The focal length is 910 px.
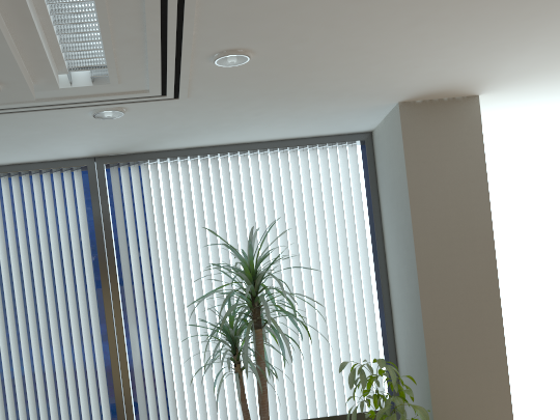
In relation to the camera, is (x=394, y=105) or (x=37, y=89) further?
(x=394, y=105)

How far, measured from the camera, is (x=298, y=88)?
619 cm

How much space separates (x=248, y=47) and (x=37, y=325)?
319 cm

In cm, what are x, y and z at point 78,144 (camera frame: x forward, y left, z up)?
(692, 149, 47)

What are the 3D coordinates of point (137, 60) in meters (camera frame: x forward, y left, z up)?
(5.25, 0.79, 0.81)

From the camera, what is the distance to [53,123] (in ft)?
20.6

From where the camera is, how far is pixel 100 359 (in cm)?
721

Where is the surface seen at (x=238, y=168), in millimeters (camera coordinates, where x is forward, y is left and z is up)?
(7587, 342, 326)

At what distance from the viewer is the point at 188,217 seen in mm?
7498

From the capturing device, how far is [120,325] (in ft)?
23.5

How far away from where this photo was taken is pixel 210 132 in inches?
277

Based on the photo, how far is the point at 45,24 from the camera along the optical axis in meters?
4.57

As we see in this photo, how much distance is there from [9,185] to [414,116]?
10.5ft

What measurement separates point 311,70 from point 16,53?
6.43ft

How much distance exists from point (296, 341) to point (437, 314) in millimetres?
1318

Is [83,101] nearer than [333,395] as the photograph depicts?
Yes

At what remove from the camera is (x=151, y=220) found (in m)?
7.44

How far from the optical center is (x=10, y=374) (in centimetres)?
708

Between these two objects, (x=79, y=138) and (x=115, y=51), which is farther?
(x=79, y=138)

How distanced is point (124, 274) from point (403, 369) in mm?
2364

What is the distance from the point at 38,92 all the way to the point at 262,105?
1579 mm

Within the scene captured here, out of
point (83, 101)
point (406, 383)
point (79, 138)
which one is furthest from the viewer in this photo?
point (406, 383)

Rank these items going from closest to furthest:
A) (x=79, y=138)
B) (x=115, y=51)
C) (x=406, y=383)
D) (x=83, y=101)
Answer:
(x=115, y=51) → (x=83, y=101) → (x=79, y=138) → (x=406, y=383)
